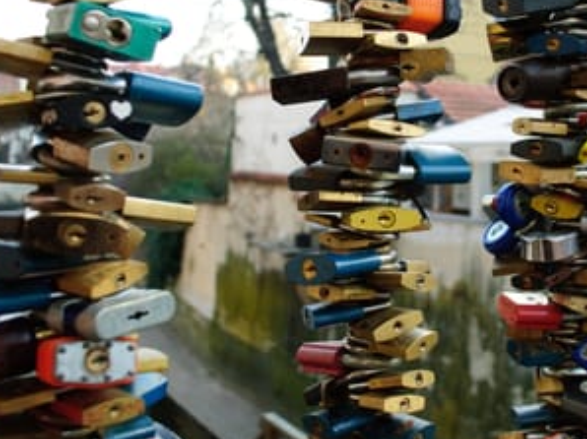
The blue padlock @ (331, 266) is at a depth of 668 millimetres.
